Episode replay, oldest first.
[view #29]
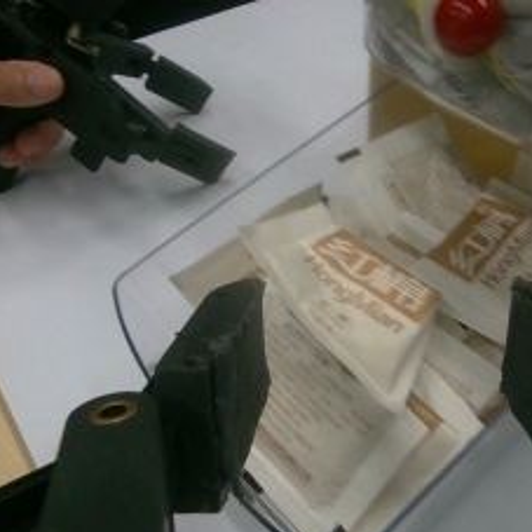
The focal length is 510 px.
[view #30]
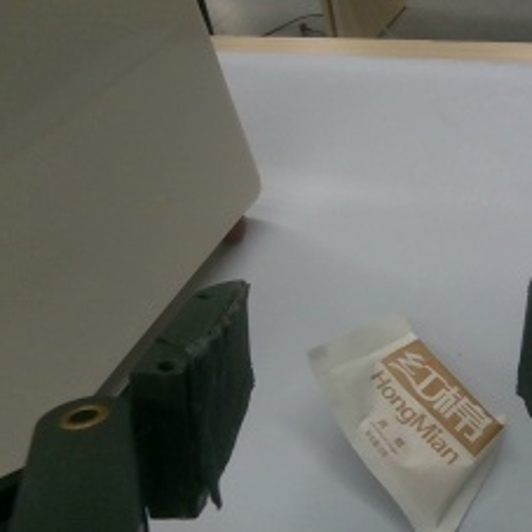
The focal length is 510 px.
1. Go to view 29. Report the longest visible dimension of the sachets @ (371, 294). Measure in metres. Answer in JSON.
{"answer_m": 0.062}
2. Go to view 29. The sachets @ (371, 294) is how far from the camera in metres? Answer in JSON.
{"answer_m": 0.157}
